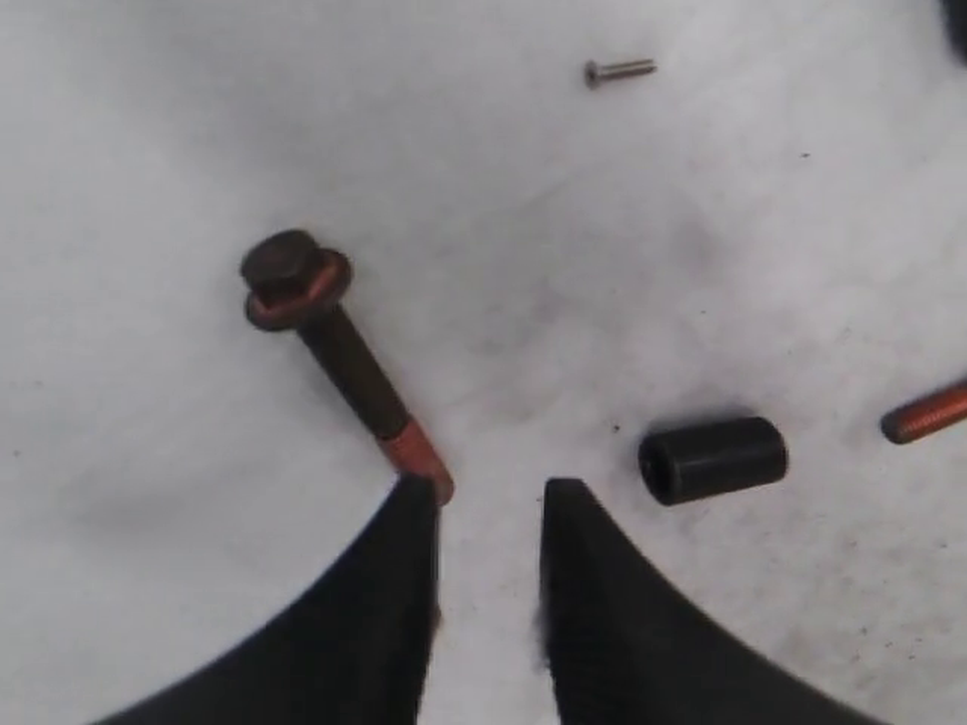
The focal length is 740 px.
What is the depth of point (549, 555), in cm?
10.9
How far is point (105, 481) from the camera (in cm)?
15.3
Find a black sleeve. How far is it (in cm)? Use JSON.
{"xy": [713, 458], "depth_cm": 18.5}
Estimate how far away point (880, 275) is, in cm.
19.4
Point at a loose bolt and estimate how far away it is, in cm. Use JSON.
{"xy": [340, 364], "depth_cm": 14.3}
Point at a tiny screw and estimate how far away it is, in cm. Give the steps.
Pixel: (620, 71)
Opposite edges: (585, 74), (650, 73)
Apparent span = √((650 − 585)² + (74 − 73)²) = 65 px
Physical span ≈ 1.4 cm
Distance from the camera = focal length × physical span ÷ apparent span = 740 × 1.4 ÷ 65 = 15.9 cm
